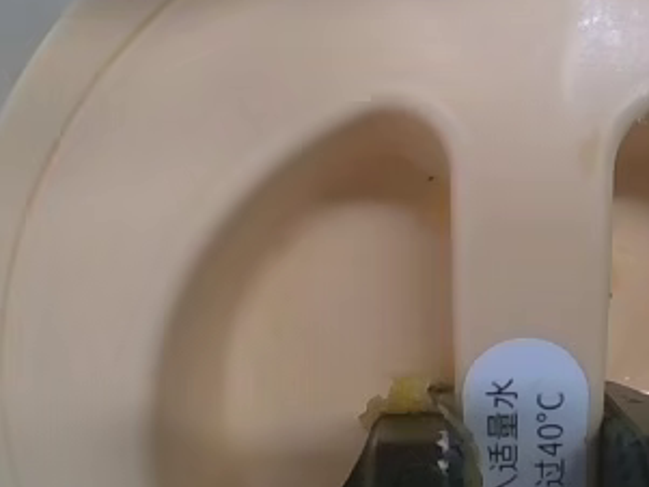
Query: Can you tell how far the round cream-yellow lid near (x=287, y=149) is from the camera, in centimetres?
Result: 9.6 cm
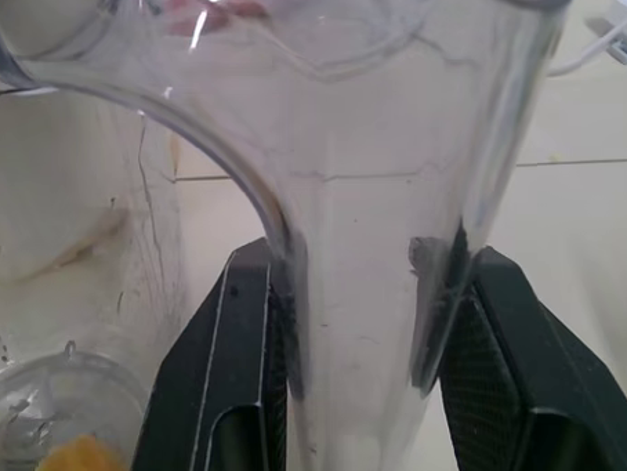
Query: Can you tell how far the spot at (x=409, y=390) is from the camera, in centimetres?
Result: 8.3 cm
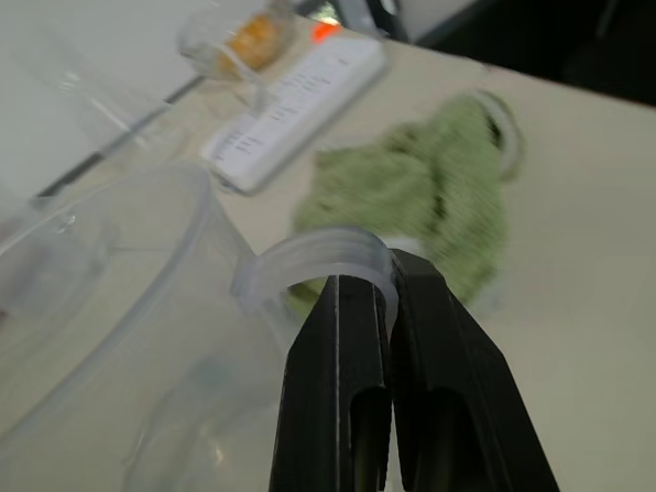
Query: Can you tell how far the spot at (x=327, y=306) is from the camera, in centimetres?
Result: 7.2 cm
